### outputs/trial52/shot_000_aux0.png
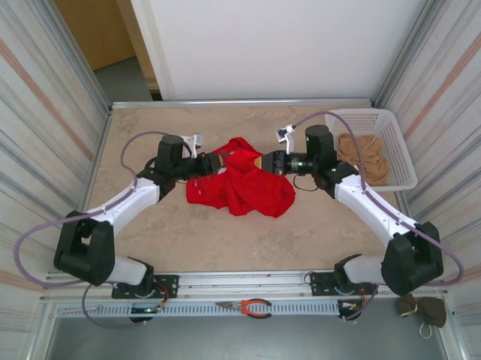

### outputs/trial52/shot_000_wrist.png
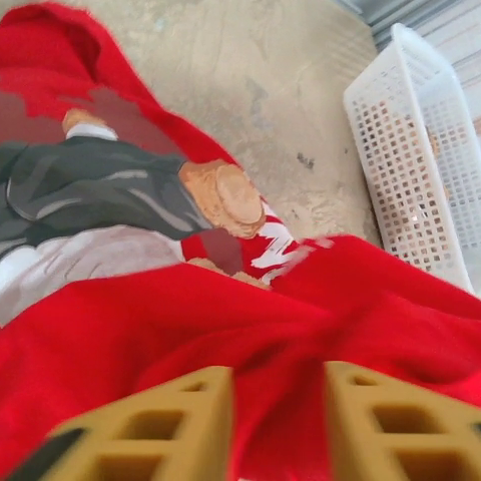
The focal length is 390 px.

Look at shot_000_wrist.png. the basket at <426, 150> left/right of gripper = right
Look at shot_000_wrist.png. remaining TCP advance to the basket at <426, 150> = 36.8 centimeters
